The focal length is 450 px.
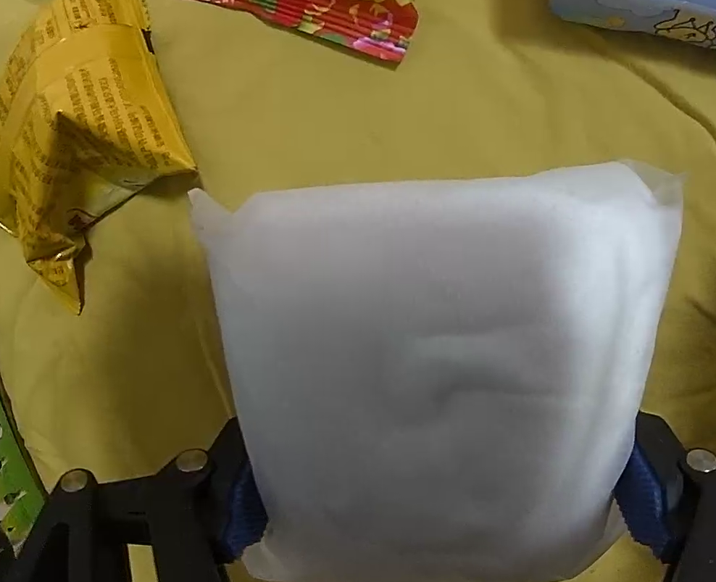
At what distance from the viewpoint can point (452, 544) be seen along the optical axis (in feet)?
0.30

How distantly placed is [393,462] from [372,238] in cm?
4.6

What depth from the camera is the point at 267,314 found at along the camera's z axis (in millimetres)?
84

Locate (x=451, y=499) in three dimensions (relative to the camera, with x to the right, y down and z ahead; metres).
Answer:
(0.018, 0.046, 0.087)

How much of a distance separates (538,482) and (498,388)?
25 millimetres

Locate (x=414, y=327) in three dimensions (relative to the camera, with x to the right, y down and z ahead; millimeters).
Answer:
(10, 7, 79)

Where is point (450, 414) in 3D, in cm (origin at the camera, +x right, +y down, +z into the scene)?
(1.7, 2.4, 8.3)

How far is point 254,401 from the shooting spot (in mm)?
89

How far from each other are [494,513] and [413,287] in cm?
5.4

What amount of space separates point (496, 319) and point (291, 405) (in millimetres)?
44

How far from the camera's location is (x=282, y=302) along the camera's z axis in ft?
0.27

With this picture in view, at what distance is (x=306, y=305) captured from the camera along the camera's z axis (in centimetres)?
8.2

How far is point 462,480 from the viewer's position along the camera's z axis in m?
0.09

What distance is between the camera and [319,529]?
96 mm

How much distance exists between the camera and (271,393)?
0.09 metres

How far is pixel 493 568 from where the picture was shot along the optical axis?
9.2 centimetres

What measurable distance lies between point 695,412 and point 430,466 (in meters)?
0.14

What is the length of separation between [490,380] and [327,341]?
0.03 meters
